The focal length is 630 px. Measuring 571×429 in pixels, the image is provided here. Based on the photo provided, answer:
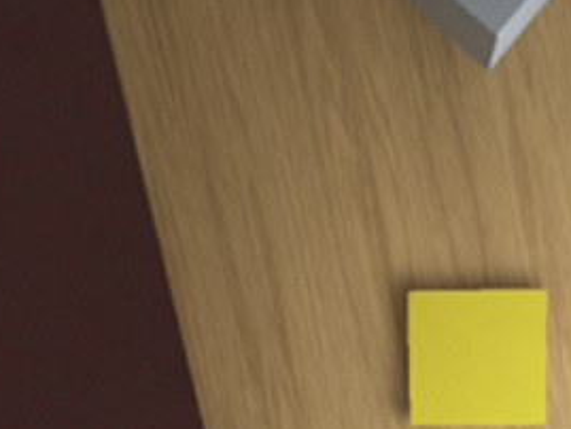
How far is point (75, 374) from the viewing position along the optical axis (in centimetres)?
139.8

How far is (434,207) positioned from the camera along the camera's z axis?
1.168 feet

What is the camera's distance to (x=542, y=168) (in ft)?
1.124

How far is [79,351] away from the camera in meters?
1.397

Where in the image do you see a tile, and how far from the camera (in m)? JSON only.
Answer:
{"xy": [478, 357], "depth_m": 0.338}
